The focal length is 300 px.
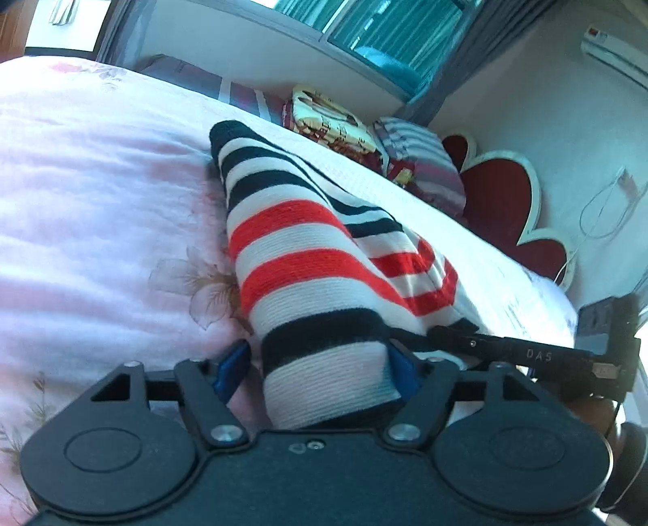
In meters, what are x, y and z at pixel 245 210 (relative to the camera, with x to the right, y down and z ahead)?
(-0.038, -0.034, 0.152)

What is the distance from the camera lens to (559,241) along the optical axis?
45.94 inches

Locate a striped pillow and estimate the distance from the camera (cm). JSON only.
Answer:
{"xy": [421, 162], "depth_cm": 140.0}

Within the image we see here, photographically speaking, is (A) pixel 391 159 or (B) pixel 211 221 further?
(A) pixel 391 159

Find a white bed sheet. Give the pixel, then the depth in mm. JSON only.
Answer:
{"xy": [405, 202], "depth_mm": 479}

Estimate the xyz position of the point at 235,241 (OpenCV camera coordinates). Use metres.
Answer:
(-0.041, -0.017, 0.148)

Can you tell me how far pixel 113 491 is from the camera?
1.44 inches

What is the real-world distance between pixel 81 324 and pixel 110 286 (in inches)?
1.10

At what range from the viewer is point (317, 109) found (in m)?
1.247

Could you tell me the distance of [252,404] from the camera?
129mm

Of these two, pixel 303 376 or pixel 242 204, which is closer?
pixel 303 376

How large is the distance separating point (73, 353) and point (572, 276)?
5.565 feet

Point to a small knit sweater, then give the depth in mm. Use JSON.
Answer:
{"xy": [292, 251], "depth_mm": 135}

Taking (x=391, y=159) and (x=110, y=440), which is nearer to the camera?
(x=110, y=440)

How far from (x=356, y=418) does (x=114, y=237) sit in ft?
0.528

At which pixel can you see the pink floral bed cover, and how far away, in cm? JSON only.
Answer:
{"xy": [89, 227], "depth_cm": 13.9}

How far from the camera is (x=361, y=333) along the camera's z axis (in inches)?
4.60

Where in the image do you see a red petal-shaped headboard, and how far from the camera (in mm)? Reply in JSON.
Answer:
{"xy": [502, 190], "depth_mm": 1491}

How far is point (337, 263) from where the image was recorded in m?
0.135

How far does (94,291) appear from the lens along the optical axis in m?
0.122

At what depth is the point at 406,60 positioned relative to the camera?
159.6 centimetres

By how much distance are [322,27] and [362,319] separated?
1908mm
